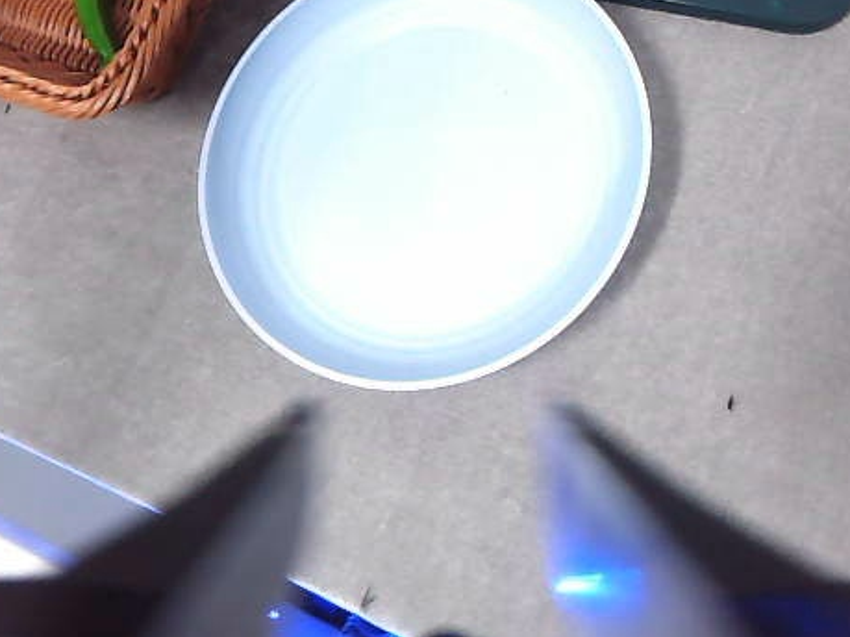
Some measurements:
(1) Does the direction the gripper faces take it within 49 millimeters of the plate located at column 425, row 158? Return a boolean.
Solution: True
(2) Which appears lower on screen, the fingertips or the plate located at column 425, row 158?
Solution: The fingertips
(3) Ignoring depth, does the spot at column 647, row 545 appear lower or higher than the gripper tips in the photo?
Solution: Lower
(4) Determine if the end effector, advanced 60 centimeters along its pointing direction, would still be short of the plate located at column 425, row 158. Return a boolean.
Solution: False
